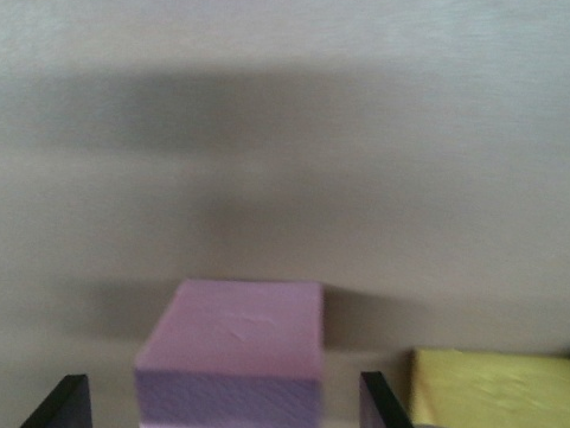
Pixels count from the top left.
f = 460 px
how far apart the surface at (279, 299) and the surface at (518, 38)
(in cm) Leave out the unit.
12.3
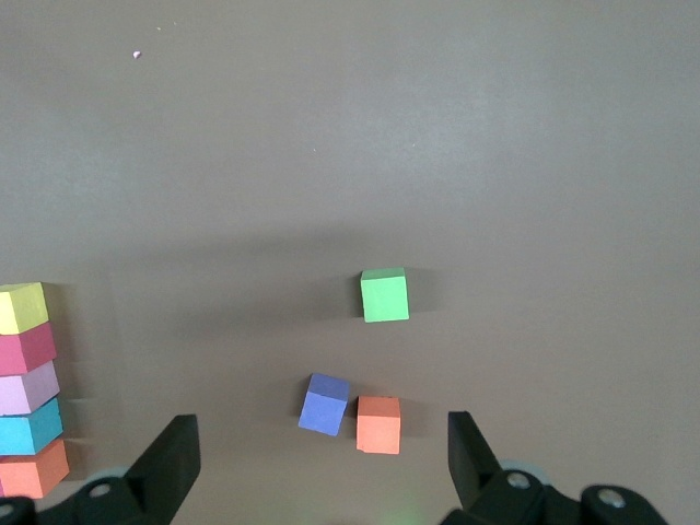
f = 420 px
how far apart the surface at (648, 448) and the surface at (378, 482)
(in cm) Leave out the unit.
42.7
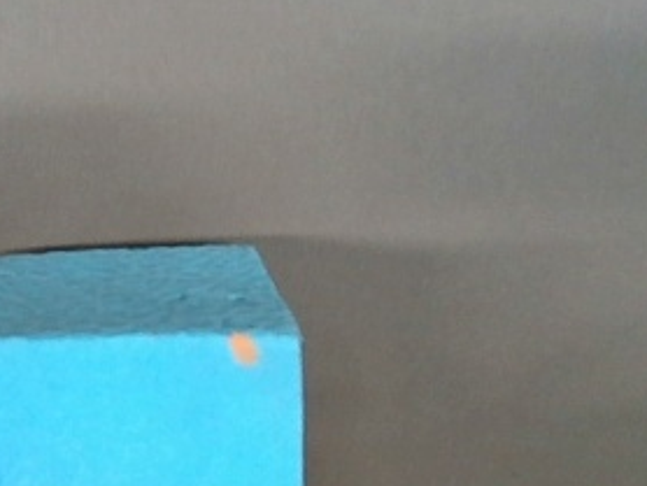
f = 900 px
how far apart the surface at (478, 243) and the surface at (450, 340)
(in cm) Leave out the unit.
2.1
